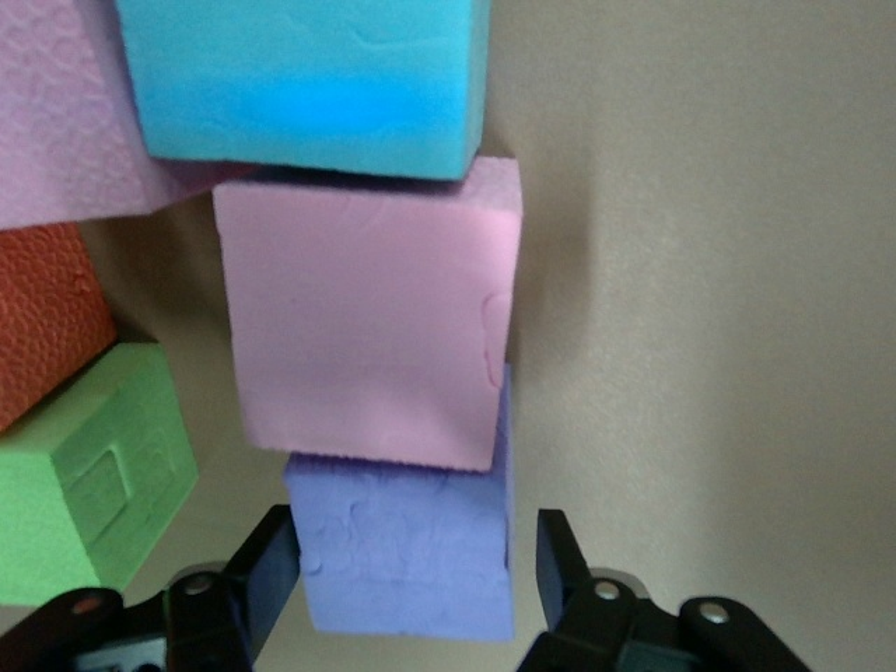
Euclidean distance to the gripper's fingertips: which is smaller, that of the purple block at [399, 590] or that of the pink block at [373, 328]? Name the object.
purple block
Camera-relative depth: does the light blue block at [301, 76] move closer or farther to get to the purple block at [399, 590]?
farther
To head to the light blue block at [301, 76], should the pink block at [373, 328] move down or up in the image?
up
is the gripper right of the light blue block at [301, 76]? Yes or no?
yes
